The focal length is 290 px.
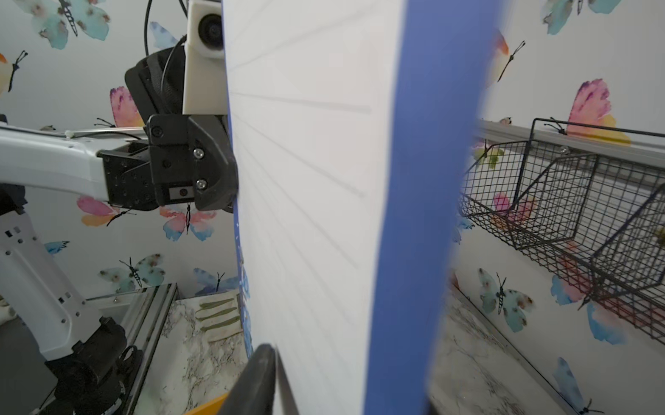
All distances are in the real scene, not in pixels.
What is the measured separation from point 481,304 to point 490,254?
11.8 centimetres

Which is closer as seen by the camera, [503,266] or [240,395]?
[240,395]

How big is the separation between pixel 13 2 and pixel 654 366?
3.708 feet

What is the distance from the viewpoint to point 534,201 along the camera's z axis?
20.59 inches

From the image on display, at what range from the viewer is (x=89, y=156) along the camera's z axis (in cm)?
26.2

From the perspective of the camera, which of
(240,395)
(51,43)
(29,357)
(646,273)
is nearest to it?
(240,395)

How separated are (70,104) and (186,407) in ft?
1.966

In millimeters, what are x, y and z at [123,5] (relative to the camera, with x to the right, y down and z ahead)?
(-416, -374, 531)

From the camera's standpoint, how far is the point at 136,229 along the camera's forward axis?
2.229ft

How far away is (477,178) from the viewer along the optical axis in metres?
0.655

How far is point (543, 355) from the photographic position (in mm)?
539

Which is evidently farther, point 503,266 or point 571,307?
point 503,266

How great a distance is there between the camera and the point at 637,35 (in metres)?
0.386

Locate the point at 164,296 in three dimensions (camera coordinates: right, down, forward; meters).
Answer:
(-0.432, 0.212, 0.715)

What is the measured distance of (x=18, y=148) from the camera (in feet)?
0.860

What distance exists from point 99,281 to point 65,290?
15.35 inches

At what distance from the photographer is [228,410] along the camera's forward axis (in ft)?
0.217

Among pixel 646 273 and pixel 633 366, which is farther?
pixel 633 366

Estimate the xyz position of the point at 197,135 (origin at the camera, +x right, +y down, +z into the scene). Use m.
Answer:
(-0.088, -0.044, 0.178)

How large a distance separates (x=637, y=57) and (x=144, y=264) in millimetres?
999

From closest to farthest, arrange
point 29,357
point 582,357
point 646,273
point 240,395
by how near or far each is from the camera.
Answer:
point 240,395
point 646,273
point 582,357
point 29,357

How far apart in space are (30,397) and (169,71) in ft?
2.048

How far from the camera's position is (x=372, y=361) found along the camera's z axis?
43 millimetres
